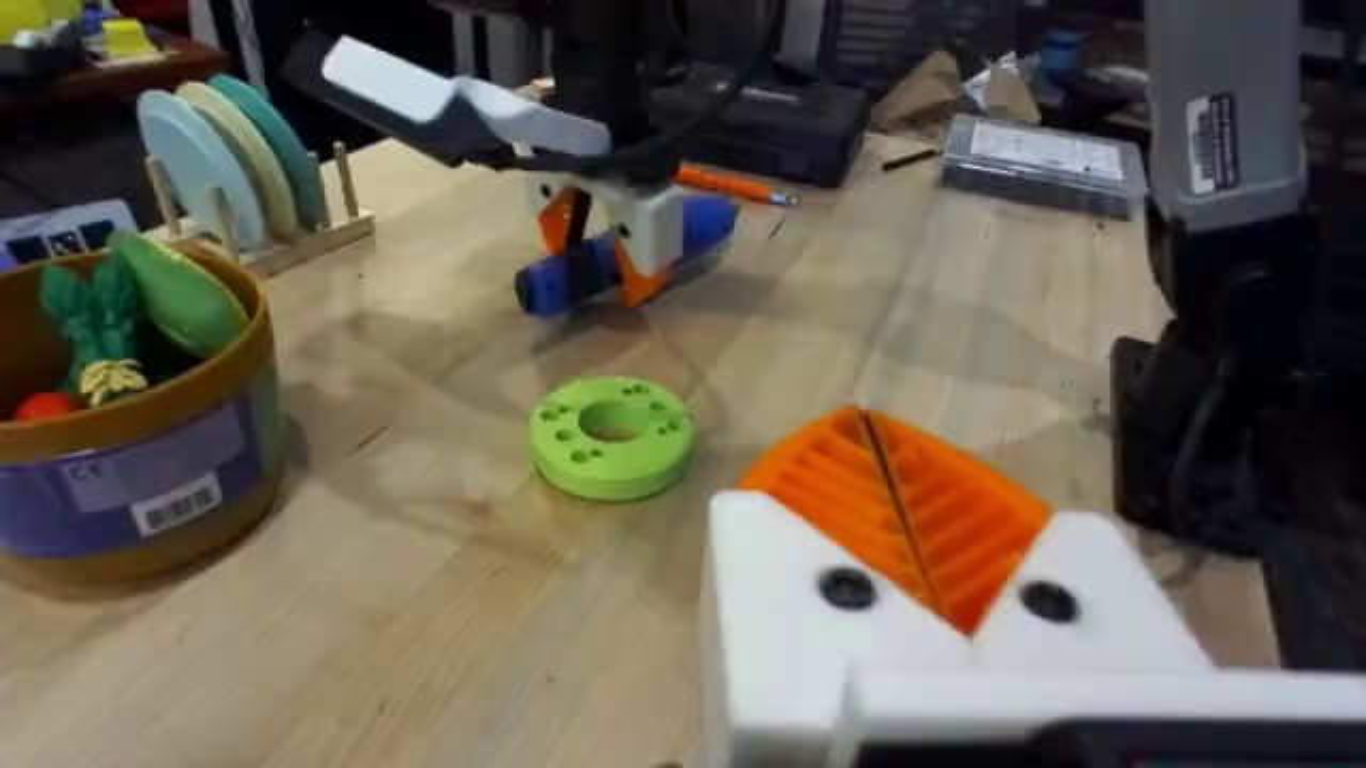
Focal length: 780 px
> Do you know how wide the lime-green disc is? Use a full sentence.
Edge to edge, the lime-green disc spans 0.084 metres.
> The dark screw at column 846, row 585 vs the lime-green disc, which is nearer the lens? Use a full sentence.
The dark screw at column 846, row 585 and the lime-green disc differ in depth, and the closer of them is the dark screw.
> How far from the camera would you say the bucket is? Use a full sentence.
The depth of the bucket is 0.301 metres.
